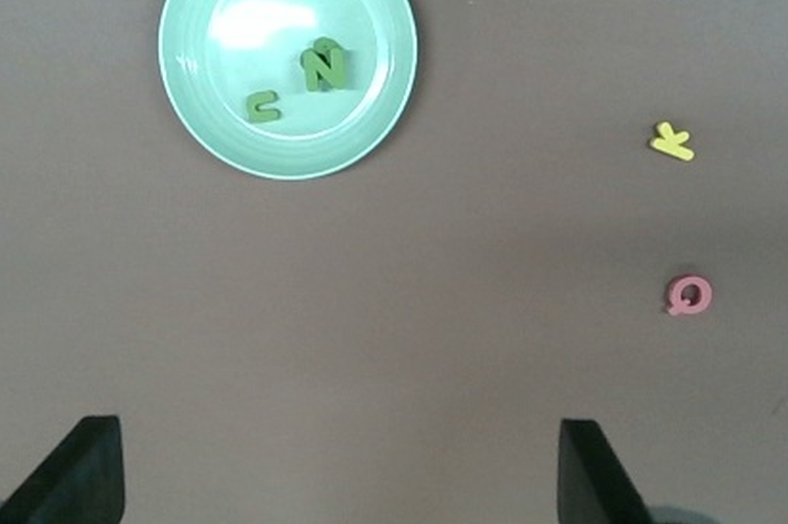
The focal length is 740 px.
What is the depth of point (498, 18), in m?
0.579
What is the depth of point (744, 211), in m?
0.598
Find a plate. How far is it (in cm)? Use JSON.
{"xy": [289, 46], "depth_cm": 58.6}
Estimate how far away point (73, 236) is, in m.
0.625
